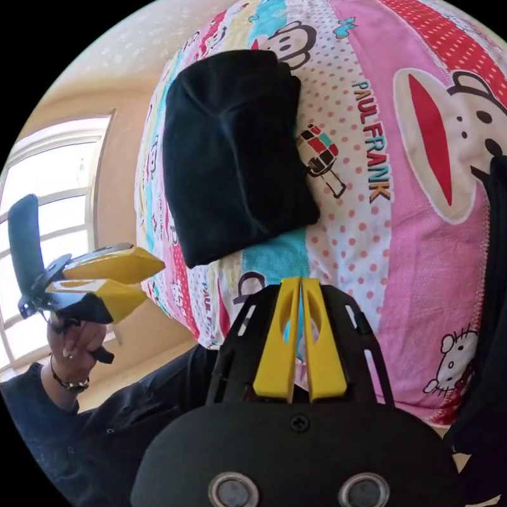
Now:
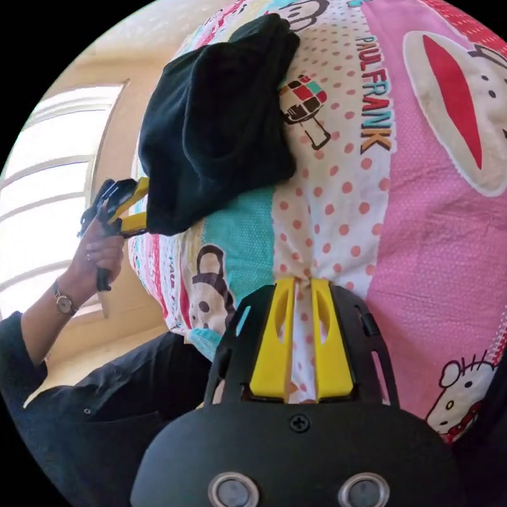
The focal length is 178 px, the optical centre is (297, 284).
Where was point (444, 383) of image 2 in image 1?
[444, 349]
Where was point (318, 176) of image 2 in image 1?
[341, 218]
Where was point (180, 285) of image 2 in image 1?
[219, 306]
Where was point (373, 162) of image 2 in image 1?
[379, 209]
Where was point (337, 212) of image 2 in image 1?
[358, 243]
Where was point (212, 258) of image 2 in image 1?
[254, 282]
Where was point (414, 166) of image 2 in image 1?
[407, 209]
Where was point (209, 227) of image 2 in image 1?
[249, 257]
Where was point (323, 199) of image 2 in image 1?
[347, 234]
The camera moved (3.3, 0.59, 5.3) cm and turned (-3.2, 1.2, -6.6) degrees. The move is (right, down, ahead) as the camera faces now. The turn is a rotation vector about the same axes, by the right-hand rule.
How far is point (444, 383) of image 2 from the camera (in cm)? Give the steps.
In image 1: (444, 349)
Lens distortion: too large to triangulate
Depth by eye ≈ 8.0 cm
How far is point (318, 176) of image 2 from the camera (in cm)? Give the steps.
In image 1: (341, 218)
Lens distortion: too large to triangulate
Depth by eye ≈ 11.3 cm
